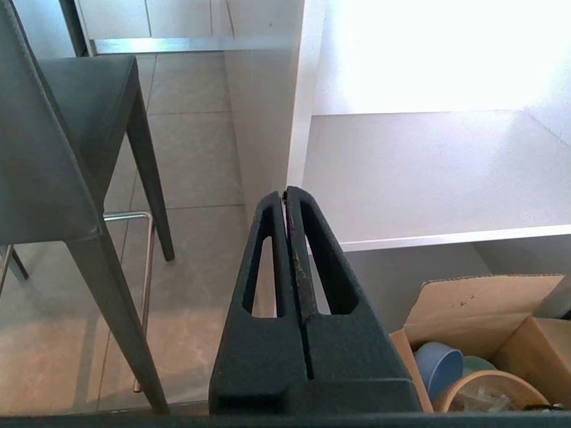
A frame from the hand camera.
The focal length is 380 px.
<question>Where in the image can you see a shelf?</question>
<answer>445,172</answer>
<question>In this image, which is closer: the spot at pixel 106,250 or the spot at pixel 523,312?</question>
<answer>The spot at pixel 106,250 is nearer the lens.</answer>
